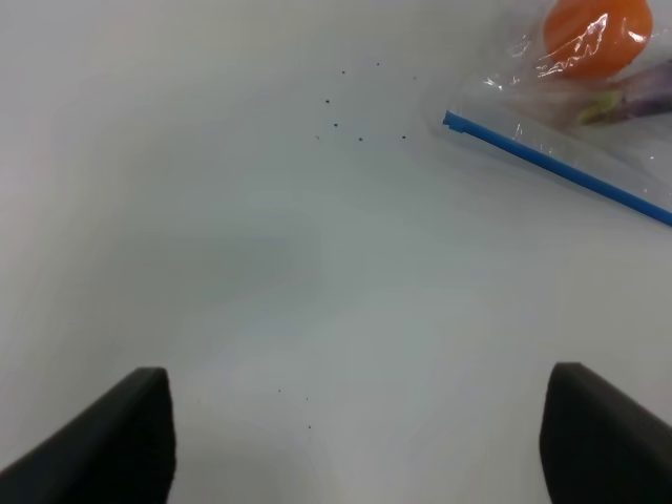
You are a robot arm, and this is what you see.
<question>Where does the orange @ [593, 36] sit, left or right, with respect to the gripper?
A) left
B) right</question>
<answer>B</answer>
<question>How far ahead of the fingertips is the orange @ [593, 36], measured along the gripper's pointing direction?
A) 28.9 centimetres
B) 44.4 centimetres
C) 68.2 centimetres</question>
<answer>A</answer>
